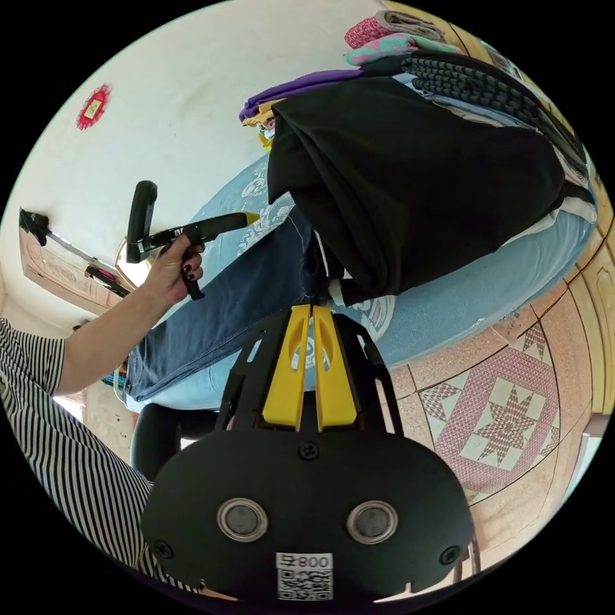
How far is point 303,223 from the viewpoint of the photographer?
11.43 inches
